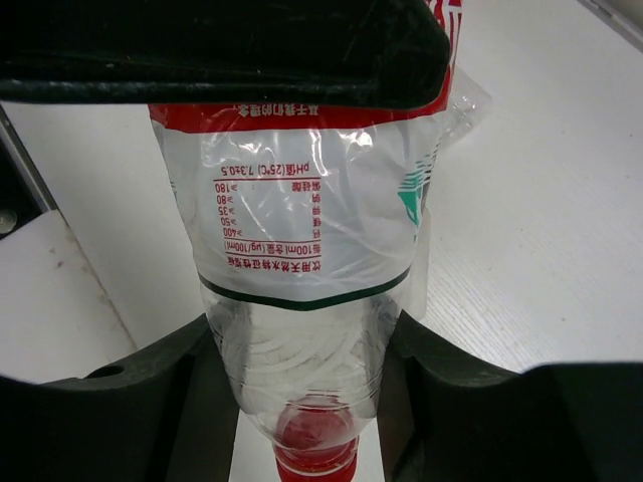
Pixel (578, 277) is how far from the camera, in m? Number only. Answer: 0.416
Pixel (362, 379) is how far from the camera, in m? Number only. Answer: 0.102
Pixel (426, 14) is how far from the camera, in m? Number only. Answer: 0.066
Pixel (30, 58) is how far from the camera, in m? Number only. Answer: 0.061
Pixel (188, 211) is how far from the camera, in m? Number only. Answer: 0.083
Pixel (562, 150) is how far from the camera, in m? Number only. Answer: 0.460
